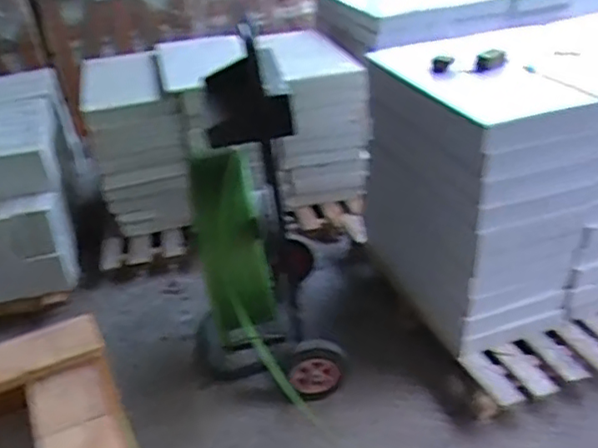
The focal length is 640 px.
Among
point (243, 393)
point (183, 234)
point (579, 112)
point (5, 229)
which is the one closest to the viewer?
point (579, 112)

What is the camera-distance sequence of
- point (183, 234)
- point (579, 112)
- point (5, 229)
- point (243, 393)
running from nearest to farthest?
point (579, 112)
point (243, 393)
point (5, 229)
point (183, 234)

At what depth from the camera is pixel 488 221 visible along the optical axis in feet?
5.228

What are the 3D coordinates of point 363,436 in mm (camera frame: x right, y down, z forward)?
(169, 561, 1679)

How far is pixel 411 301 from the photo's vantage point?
2107 mm

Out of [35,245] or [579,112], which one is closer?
[579,112]

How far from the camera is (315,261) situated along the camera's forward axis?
7.764 feet

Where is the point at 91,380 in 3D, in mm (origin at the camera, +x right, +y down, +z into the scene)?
(-261, 196, 801)

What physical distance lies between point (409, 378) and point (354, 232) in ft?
2.472

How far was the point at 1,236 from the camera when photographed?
2.209 metres

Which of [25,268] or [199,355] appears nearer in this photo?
[199,355]

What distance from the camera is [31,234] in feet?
7.327

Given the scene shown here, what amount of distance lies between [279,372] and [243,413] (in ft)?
0.655

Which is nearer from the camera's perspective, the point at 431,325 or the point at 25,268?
the point at 431,325

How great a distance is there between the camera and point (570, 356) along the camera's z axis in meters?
1.858

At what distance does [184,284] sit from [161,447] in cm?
96.2

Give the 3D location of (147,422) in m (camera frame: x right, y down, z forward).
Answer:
(-0.403, 0.529, 1.694)

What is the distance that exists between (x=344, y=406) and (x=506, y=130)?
34.04 inches

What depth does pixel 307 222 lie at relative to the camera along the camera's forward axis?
111.62 inches

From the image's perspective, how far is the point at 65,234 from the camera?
241.5 cm

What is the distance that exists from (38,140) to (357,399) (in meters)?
1.474

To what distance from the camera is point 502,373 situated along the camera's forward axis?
175.1 centimetres

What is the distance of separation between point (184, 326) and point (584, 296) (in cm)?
137.2
